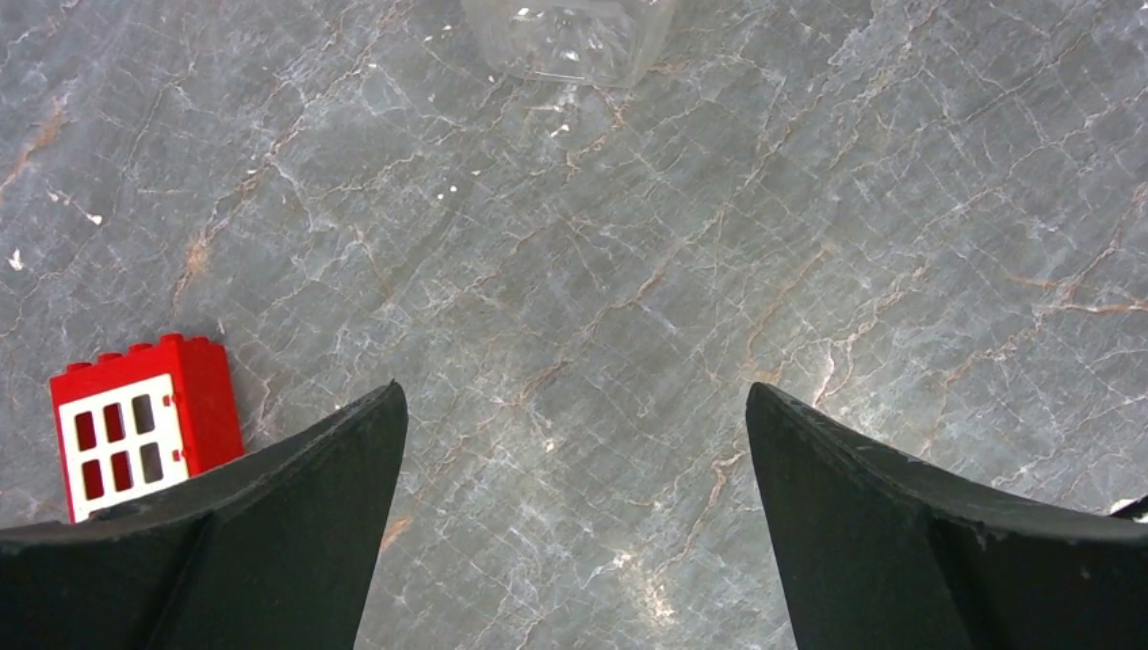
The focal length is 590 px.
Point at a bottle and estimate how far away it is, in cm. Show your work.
Location: (576, 41)
Edges: (479, 43), (662, 43)
Size in pixels = 662 − 479 = 183 px
Real size ≈ 8.7 cm
Distance = focal length × real size ÷ size in pixels = 590 × 8.7 ÷ 183 = 28.0 cm
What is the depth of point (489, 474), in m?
0.283
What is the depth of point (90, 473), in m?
0.254
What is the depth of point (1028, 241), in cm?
26.6
